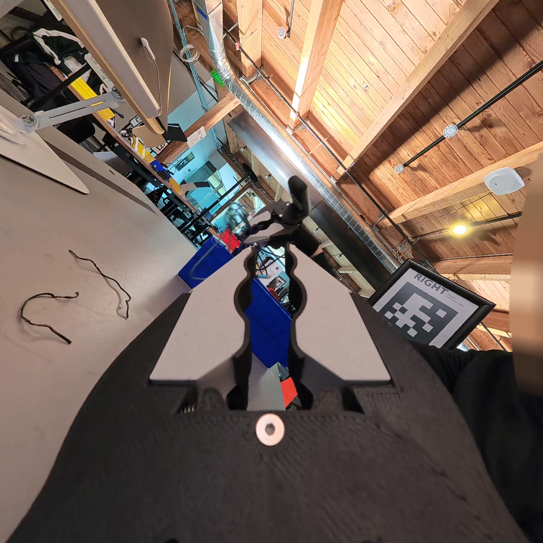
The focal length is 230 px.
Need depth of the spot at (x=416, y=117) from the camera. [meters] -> 2.726 m
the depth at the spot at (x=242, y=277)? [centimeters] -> 10.3 cm
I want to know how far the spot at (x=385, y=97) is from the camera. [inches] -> 112.3 in
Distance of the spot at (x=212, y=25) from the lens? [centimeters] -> 321.7 cm
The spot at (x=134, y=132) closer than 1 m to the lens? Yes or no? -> no
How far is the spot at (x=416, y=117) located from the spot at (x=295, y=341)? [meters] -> 3.677 m
